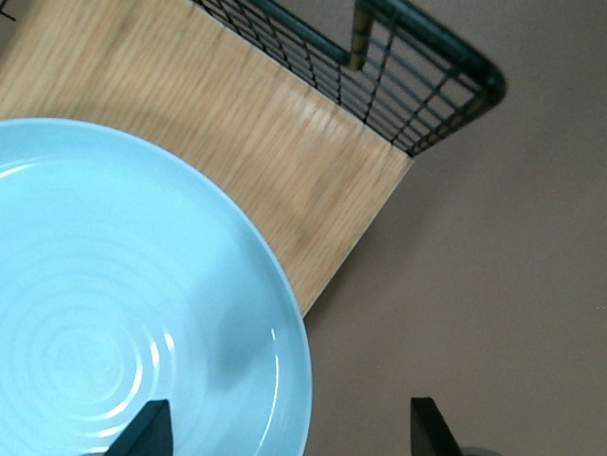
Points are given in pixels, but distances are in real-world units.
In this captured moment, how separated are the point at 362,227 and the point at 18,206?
12.7cm

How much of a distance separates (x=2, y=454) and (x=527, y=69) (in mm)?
363

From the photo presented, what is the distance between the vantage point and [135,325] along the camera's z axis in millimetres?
171

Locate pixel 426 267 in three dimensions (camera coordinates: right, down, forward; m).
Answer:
(0.090, 0.029, 0.319)

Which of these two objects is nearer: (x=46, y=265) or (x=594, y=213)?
(x=46, y=265)

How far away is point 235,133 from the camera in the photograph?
0.166 meters

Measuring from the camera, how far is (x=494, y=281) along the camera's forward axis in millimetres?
316

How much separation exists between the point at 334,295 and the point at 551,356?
16.7 centimetres

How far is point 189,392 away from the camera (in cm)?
17.0

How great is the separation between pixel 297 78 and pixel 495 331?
24.8 centimetres

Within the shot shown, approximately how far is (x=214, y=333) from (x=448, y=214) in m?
0.208

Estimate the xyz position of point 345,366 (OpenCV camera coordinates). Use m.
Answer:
(0.032, 0.104, 0.329)

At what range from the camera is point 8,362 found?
0.174 m

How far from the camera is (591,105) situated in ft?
0.993

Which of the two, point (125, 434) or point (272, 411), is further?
point (272, 411)

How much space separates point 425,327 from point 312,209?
0.642ft

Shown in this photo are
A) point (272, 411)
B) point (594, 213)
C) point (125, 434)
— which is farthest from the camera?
point (594, 213)

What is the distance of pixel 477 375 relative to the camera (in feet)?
1.055

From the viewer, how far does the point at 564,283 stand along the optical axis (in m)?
0.312

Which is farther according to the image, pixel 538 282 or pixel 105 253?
pixel 538 282

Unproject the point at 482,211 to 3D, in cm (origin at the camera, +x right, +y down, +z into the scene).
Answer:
(12.9, -1.2, 31.3)

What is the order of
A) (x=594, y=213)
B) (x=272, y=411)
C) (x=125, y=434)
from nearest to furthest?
(x=125, y=434) < (x=272, y=411) < (x=594, y=213)

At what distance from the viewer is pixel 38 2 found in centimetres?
16.8
